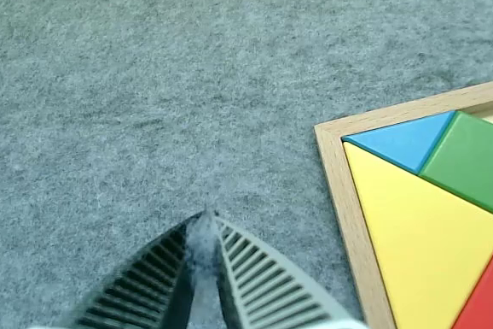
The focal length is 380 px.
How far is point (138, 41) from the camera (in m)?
0.245
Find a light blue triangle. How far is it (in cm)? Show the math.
Position in the image: (405, 143)
Endpoints: (398, 124), (409, 171)
Size in the image = sqrt((409 - 398)^2 + (171 - 124)^2) = 48 px
True size ≈ 2.2 cm
Depth = focal length * true size / size in the image = 380 * 2.2 / 48 = 17.4 cm
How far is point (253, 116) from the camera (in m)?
0.200
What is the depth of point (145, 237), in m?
0.190
